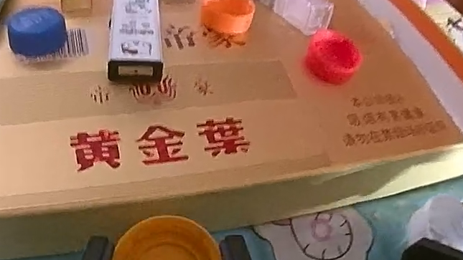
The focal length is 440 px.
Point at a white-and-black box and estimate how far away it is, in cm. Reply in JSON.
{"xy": [134, 33], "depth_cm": 20.8}
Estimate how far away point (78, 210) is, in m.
0.128
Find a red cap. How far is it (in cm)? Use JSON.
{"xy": [333, 56], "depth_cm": 23.4}
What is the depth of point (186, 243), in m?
0.121
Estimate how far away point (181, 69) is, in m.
0.214
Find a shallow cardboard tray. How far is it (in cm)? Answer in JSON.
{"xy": [425, 176], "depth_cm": 17.6}
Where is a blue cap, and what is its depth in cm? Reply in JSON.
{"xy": [37, 29], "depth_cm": 20.3}
